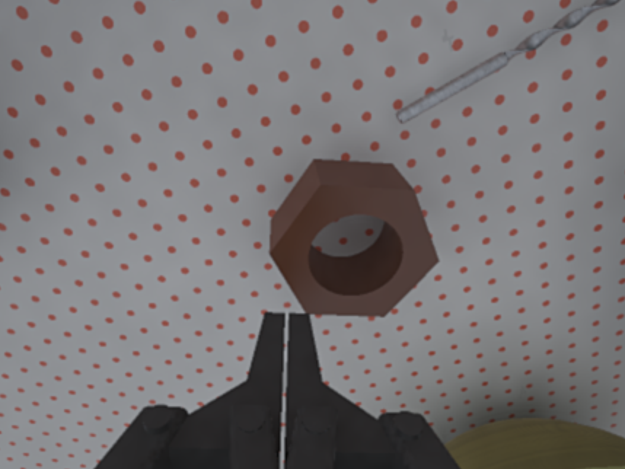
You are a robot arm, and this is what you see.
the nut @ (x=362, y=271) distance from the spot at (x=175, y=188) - 59 mm.
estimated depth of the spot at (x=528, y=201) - 118 mm.
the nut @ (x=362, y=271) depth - 113 mm.
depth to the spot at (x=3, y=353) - 131 mm.
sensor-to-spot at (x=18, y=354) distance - 132 mm.
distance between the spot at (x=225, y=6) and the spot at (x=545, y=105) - 85 mm.
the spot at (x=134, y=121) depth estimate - 97 mm.
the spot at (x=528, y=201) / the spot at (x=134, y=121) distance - 114 mm.
